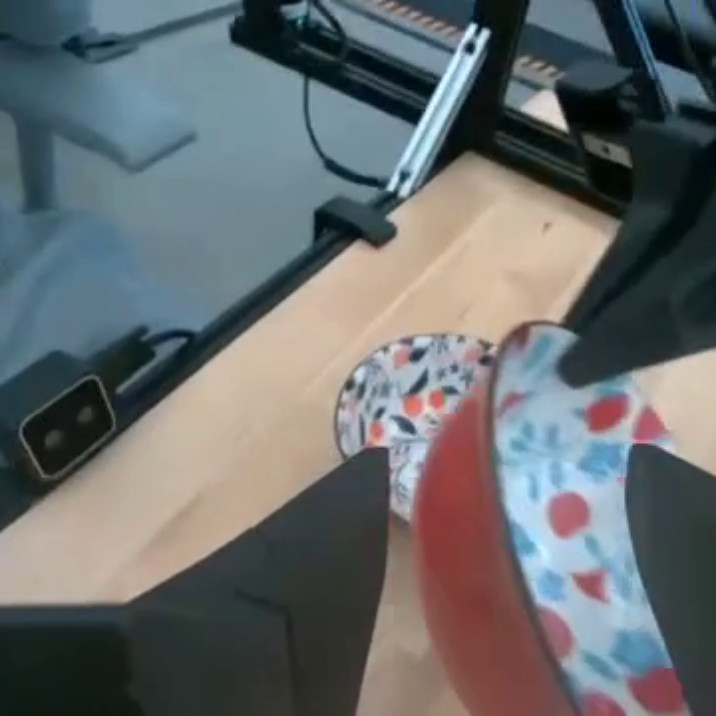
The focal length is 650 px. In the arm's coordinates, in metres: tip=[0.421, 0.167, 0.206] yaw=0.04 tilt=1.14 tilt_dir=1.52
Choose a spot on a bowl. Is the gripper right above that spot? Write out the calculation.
Bowl: at (530, 440)
Spot straight below the gripper: (484, 540)
Error right in the picture ≈ 0.020 m
Error up in the picture ≈ 0.046 m
Picture right, in the arm's axes = (cos(yaw), sin(yaw)) = (cos(0.04), sin(0.04)) = (0.999, 0.040)
Picture up, in the arm's axes = (-sin(yaw), cos(yaw)) = (-0.040, 0.999)
Move = error right × picture right + error up × picture up = 0.020 × (0.999, 0.040) + 0.046 × (-0.040, 0.999) = (0.018, 0.047) m
New position = tip + move = (0.421, 0.167) + (0.018, 0.047) = (0.439, 0.214) m
Distance to move = √(0.018² + 0.047²) = 0.050 m
Lined up (within 0.02 m)? 0.050 ≥ 0.02, so no
